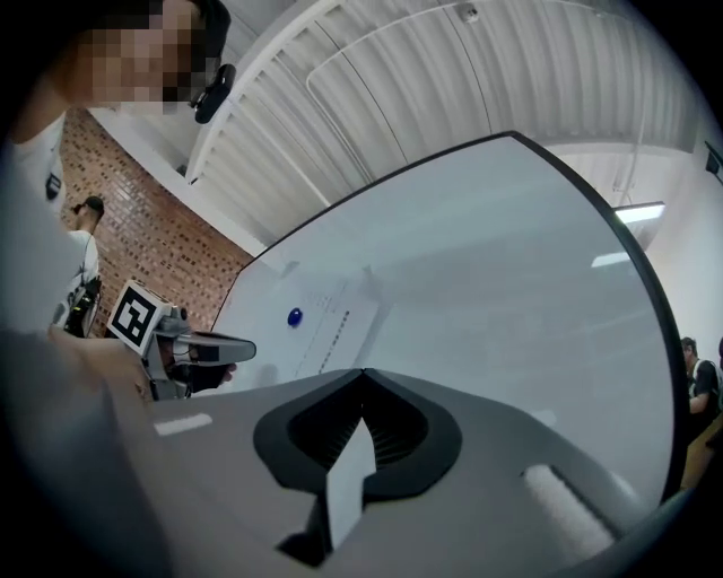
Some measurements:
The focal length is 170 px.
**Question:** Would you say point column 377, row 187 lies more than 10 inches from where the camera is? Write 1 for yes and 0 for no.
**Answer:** 1

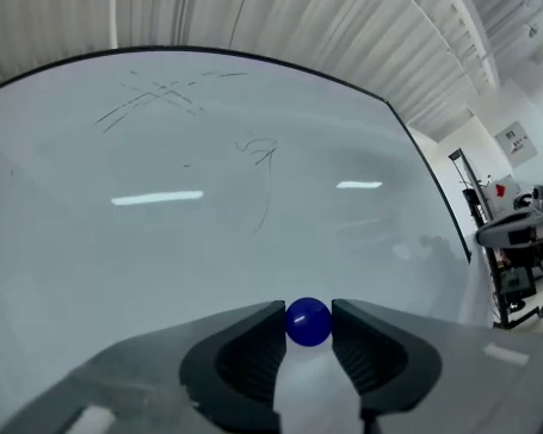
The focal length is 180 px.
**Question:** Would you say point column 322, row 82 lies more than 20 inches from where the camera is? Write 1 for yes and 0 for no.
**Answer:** 0

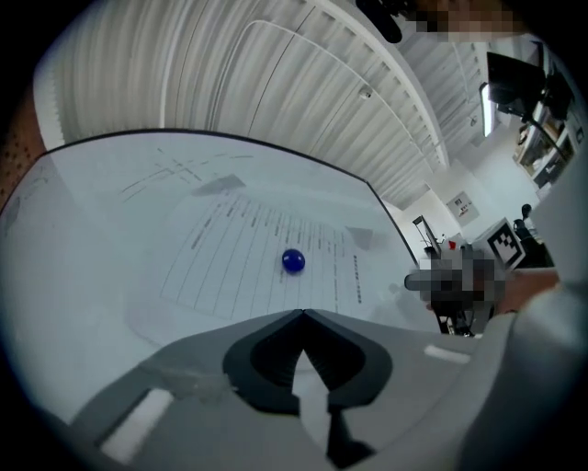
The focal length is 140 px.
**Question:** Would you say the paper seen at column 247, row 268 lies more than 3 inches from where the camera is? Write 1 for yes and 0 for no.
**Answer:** 1

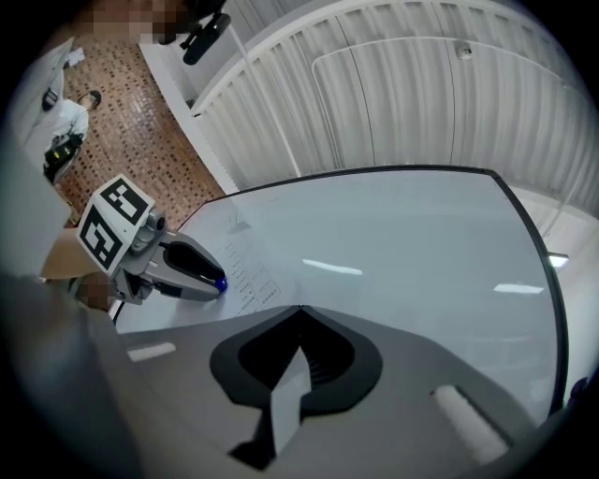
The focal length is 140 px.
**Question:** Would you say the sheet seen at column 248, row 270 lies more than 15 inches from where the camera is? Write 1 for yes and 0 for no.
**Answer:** 0

